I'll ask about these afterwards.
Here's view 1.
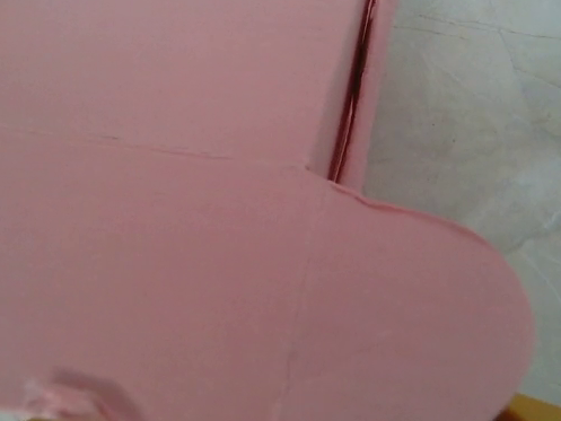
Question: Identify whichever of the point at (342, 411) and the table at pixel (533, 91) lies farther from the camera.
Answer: Probably the table at pixel (533, 91).

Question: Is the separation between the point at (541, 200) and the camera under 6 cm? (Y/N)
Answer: N.

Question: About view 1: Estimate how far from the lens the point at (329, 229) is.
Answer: The point at (329, 229) sits about 6.5 cm away.

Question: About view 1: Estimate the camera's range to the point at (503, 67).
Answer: 15.4 cm.

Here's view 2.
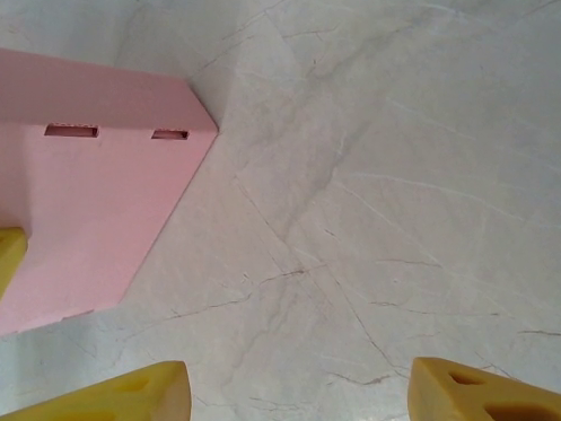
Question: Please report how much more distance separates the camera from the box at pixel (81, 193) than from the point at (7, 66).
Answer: 3.2 cm more distance.

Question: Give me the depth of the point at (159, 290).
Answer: The point at (159, 290) sits about 26.6 cm away.

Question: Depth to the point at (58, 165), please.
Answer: Estimated at 17.6 cm.

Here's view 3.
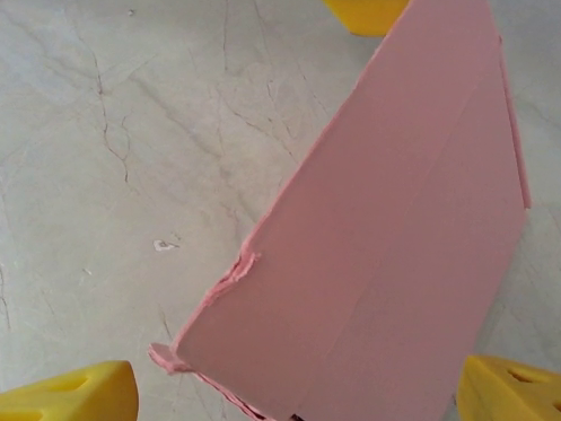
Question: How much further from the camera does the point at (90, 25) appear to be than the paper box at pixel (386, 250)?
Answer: Estimated 11.3 cm.

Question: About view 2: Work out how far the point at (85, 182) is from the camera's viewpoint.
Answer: Depth: 19.2 cm.

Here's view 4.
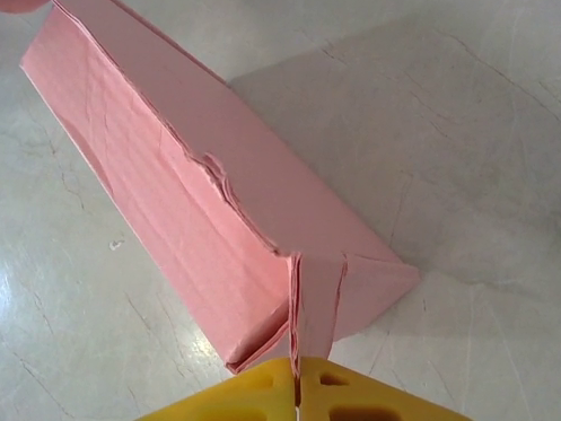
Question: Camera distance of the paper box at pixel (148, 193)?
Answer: It's roughly 13.3 cm from the lens.

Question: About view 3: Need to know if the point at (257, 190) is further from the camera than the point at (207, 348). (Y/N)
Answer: Y.

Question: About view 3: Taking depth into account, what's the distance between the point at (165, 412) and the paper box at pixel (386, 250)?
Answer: The distance is about 12.4 cm.

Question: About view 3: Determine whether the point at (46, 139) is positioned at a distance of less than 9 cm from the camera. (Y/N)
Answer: N.

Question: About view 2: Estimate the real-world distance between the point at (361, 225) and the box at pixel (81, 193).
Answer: 12.2 cm

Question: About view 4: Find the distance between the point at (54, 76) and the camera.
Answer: The point at (54, 76) sits about 16.0 cm away.

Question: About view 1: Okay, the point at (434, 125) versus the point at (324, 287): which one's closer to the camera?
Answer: The point at (324, 287) is the nearer one.

